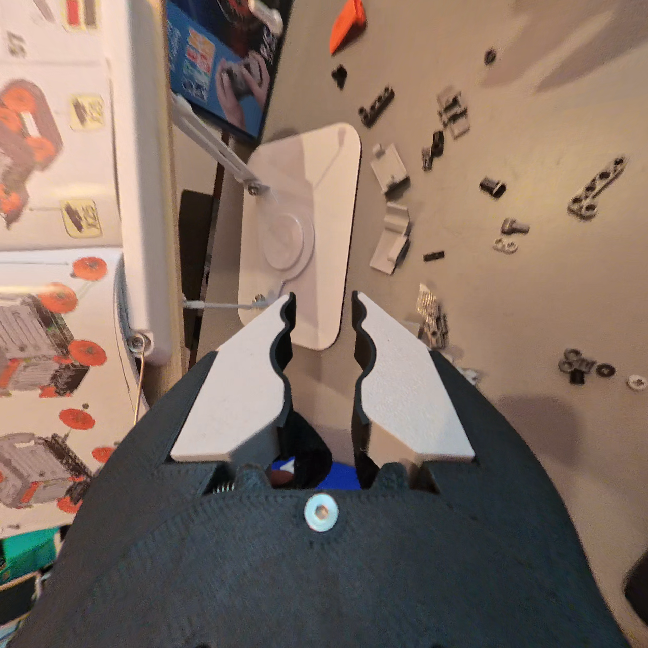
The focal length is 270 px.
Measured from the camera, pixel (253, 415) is 7.1 centimetres away.
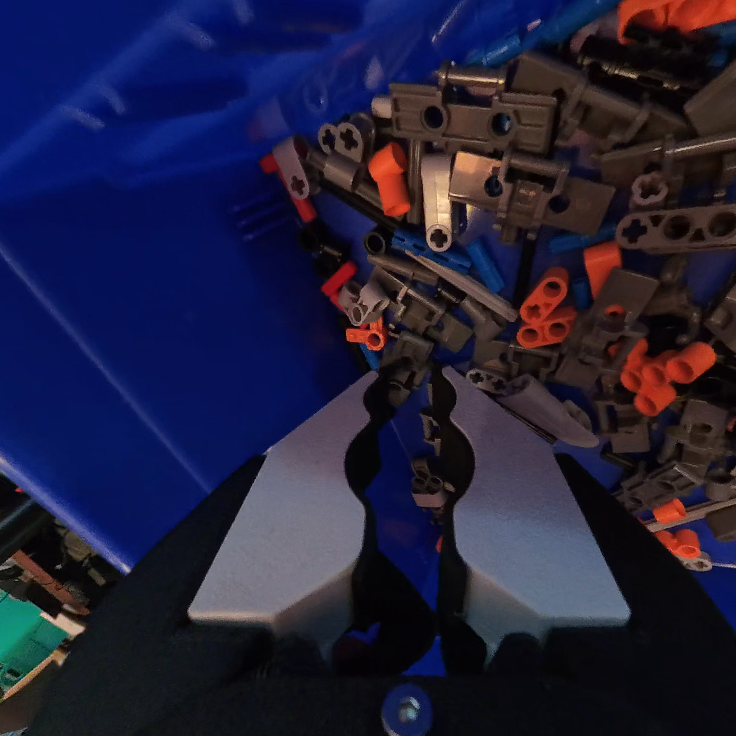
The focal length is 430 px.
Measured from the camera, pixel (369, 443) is 10.6 centimetres away.
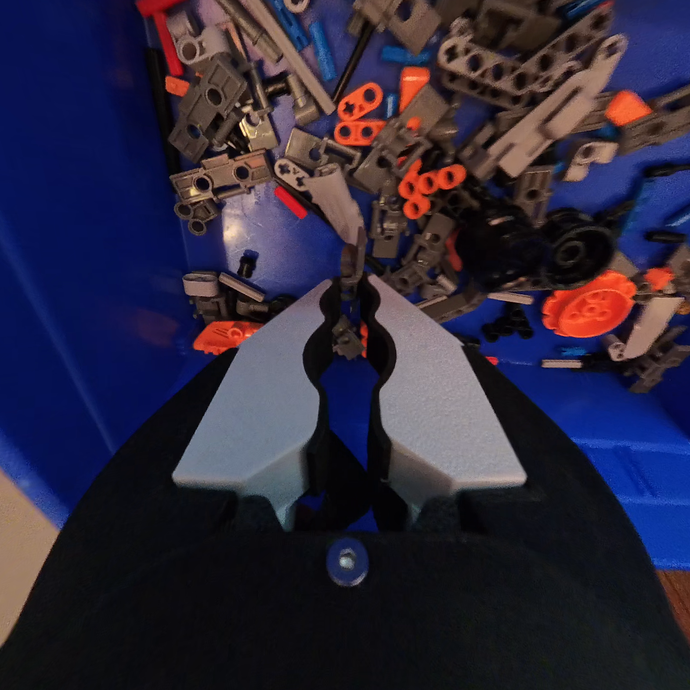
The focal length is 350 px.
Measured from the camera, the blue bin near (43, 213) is 8.6 centimetres away.
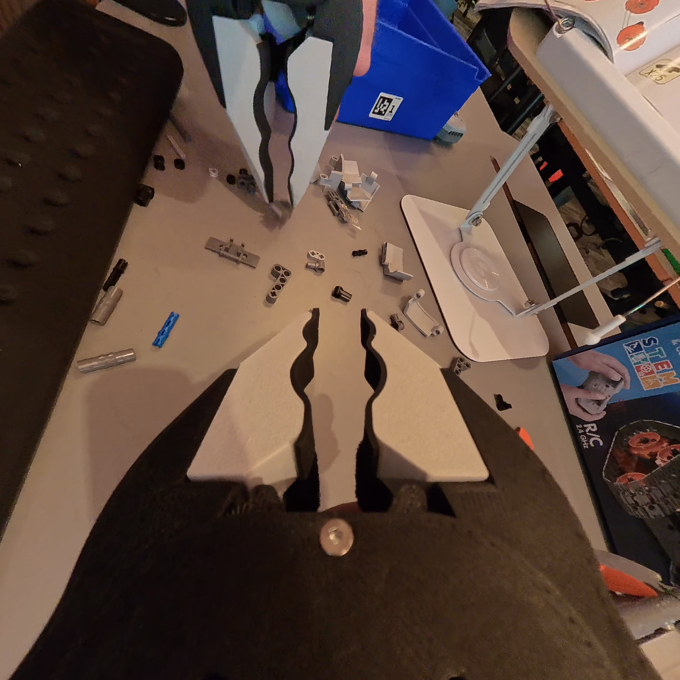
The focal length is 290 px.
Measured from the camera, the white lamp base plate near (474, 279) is 33.0 centimetres away.
